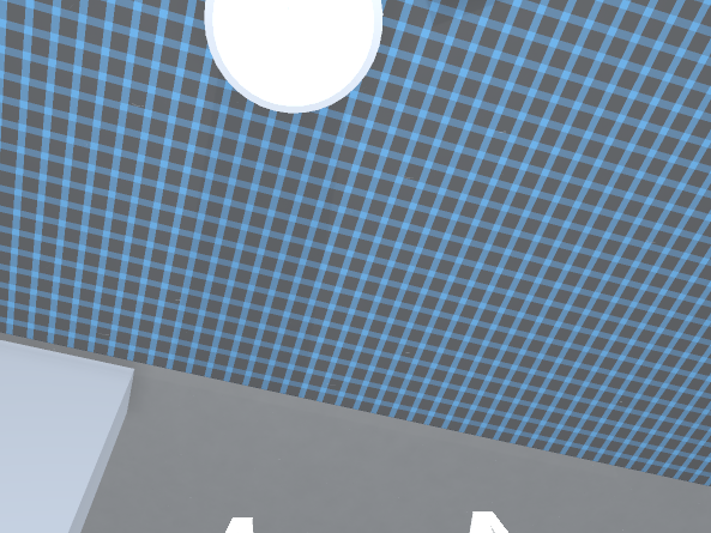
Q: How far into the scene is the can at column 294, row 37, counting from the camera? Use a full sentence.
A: The z-distance from the camera to the can at column 294, row 37 is 10.1 inches.
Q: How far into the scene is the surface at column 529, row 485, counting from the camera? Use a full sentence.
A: The z-distance from the camera to the surface at column 529, row 485 is 69.6 inches.
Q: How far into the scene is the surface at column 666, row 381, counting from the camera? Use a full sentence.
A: The z-distance from the camera to the surface at column 666, row 381 is 19.6 inches.
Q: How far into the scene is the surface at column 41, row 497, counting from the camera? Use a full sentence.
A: The z-distance from the camera to the surface at column 41, row 497 is 44.2 inches.
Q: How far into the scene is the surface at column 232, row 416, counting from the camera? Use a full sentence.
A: The z-distance from the camera to the surface at column 232, row 416 is 62.8 inches.
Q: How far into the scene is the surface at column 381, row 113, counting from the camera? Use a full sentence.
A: The z-distance from the camera to the surface at column 381, row 113 is 15.2 inches.
